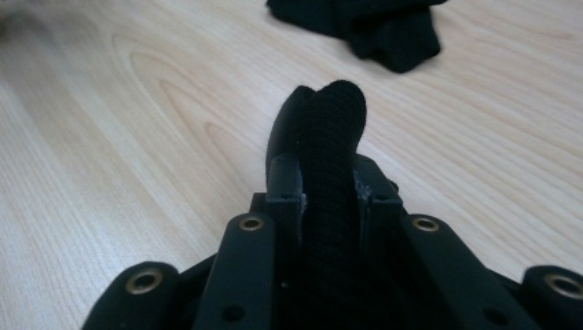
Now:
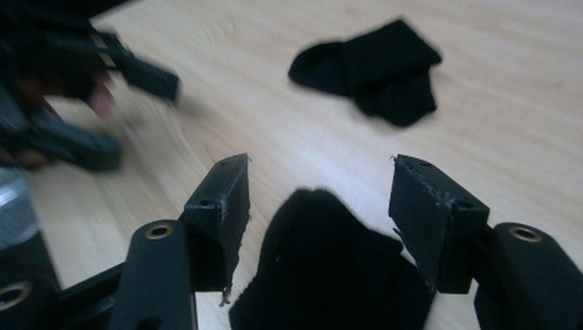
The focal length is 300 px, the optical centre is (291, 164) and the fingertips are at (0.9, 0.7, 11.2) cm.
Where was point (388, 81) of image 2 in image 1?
[387, 17]
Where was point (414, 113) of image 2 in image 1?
[414, 56]
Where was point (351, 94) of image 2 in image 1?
[342, 30]
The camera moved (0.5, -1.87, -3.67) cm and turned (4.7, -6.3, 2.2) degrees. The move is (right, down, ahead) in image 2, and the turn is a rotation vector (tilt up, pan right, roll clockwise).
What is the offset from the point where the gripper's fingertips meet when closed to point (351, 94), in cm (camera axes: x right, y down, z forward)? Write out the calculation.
In image 1: (342, 30)
Lens distortion: small
With the camera's turn undone = (342, 30) rotated by (-4.7, 6.3, -2.2) degrees = (370, 53)
Shift in y = 53 - 94 = -41 px
Pixels from centre = 53 - 164 = -111 px
Depth = (focal length * move down - pixels from centre * move ahead) / shift = (300 * (-1.87) - (-111) * (-3.67)) / (-41) = (-561 - 407.37) / (-41) = -968.37 / (-41) = 23.6 cm
Right of the camera = (x - centre x) * depth / focal length = (351 - 291) * 23.6 / 300 = 4.7 cm
Down from the camera = (y - centre y) * depth / focal length = (94 - 164) * 23.6 / 300 = -5.5 cm
Offset = (right, down, depth) - fingertips = (4.7, -5.5, 23.6) - (0.9, 0.7, 11.2) = (3.8, -6.2, 12.4) cm
Between the fingers? no
